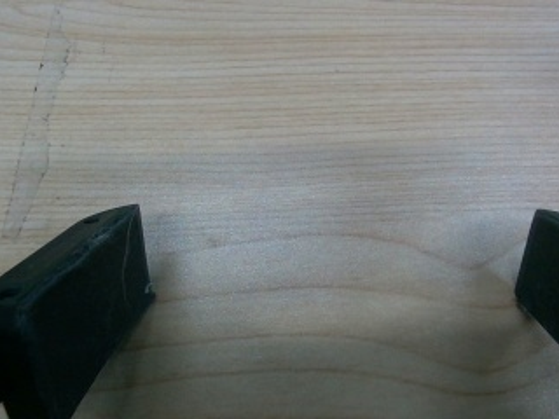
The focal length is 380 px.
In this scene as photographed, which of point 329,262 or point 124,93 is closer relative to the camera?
point 329,262

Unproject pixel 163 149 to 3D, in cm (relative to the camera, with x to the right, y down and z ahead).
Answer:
(-3.4, -1.8, 11.4)

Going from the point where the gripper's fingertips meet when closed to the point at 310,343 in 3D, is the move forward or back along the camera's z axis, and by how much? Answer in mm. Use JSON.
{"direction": "back", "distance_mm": 21}

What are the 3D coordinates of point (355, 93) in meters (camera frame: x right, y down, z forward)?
(0.024, -0.037, 0.120)

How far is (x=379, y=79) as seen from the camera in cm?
12.2

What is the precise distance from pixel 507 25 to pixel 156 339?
152 millimetres

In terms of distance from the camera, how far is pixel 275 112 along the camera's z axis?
0.118 metres

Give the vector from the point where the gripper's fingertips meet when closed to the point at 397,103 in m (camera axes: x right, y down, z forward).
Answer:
(0.022, -0.035, 0.007)

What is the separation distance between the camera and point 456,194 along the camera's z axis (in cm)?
10.4

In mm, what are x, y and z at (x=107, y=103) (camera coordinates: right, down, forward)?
(-54, -34, 123)

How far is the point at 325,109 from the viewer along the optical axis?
0.386 feet

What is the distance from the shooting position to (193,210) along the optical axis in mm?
106

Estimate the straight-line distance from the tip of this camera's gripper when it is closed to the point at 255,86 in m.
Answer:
0.049

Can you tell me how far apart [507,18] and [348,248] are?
0.351 ft

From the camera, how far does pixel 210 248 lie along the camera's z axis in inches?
3.97

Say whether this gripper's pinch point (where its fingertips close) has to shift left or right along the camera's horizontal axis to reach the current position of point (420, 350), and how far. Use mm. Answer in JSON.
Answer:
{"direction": "right", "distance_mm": 18}

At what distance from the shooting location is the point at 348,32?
0.132 m

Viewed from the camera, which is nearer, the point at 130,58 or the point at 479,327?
the point at 479,327

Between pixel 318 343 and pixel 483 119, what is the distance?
0.084 metres

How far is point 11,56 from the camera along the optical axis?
0.133 metres

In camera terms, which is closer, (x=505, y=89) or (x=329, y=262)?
(x=329, y=262)

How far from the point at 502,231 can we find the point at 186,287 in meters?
0.084

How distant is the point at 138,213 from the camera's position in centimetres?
7.6

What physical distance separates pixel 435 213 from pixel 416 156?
1.9 cm

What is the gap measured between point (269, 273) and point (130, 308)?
35 millimetres
